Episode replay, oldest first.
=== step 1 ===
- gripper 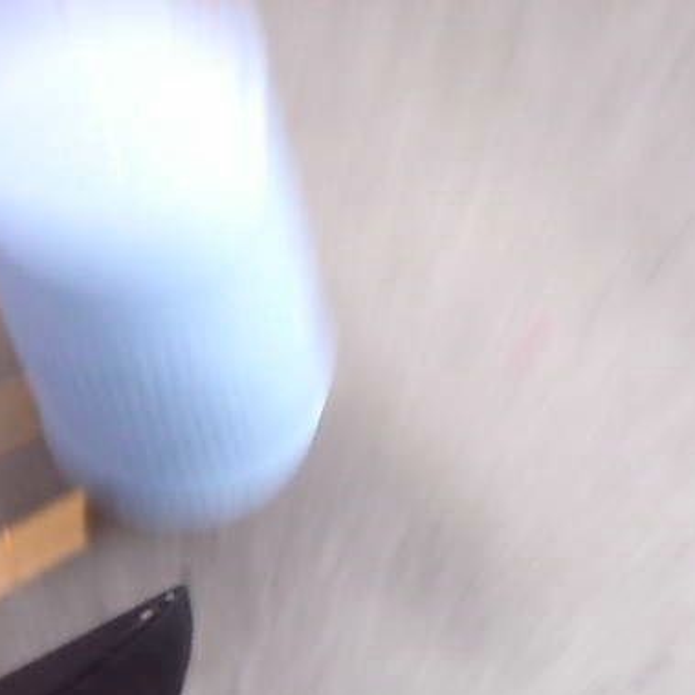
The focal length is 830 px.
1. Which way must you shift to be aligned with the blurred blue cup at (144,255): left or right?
left
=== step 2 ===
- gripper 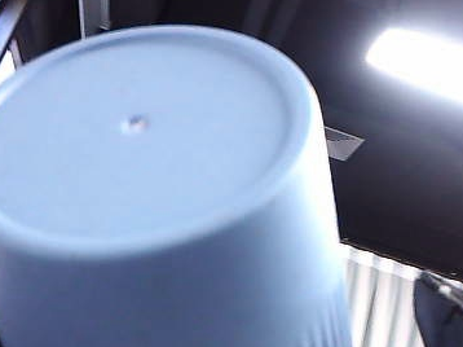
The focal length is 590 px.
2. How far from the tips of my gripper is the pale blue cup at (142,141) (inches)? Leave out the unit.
2.3
